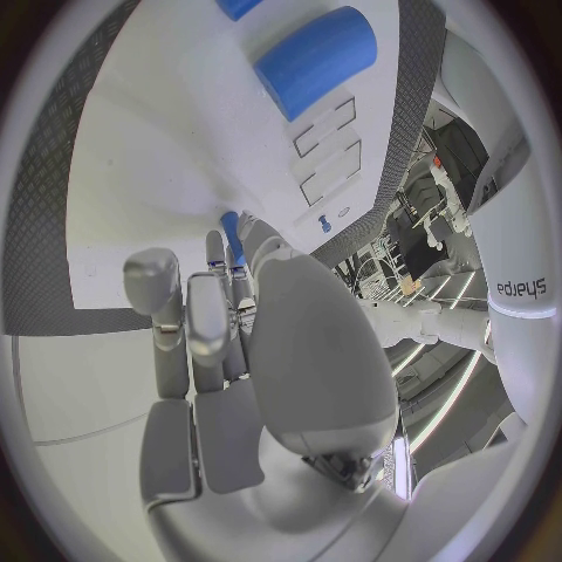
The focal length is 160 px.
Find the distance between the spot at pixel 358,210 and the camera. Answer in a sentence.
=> It's about 273 mm away.
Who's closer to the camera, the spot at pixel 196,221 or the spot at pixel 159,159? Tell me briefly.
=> Looks like the spot at pixel 159,159.
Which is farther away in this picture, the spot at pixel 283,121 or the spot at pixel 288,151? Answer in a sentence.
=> It would be the spot at pixel 288,151.
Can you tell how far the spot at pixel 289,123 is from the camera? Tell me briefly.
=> Somewhere near 95 mm.
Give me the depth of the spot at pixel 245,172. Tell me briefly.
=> About 115 mm.
